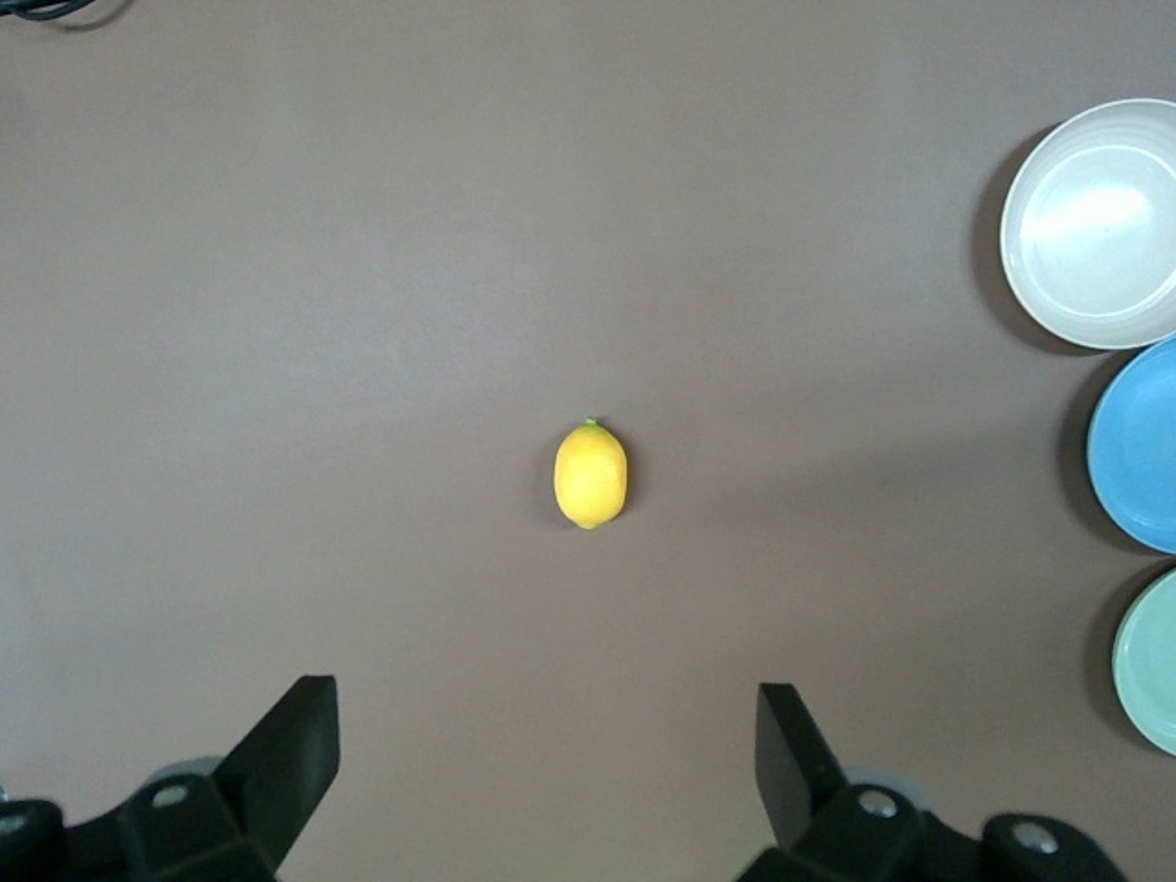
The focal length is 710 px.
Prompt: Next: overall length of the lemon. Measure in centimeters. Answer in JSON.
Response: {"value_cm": 9.1}

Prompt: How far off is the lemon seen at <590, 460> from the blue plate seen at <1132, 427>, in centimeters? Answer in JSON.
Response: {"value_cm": 47.0}

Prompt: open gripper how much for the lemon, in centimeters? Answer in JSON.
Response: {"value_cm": 5.8}

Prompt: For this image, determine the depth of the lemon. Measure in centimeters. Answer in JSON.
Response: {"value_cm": 58.3}

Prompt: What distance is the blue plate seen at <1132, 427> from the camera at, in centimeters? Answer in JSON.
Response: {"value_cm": 60.9}

